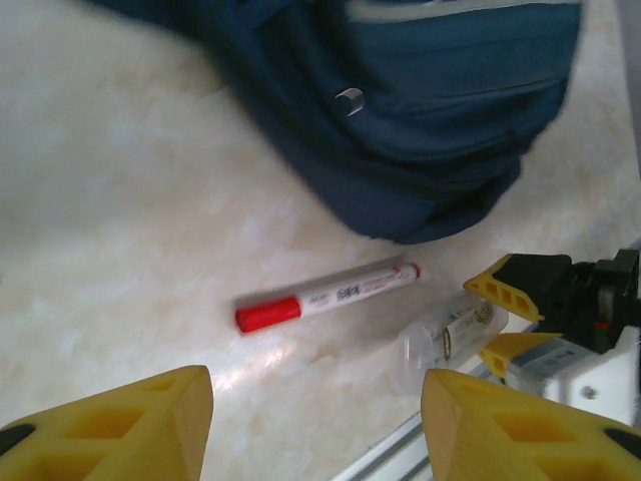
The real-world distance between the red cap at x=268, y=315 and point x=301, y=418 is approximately 8.0 centimetres.
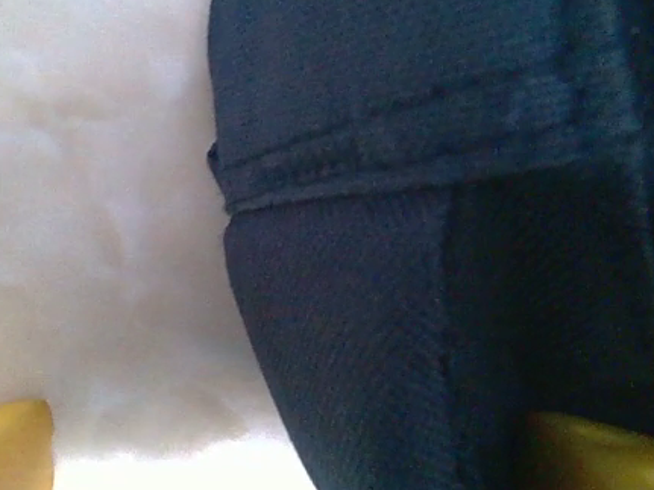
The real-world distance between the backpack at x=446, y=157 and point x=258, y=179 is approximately 2.7 centimetres.
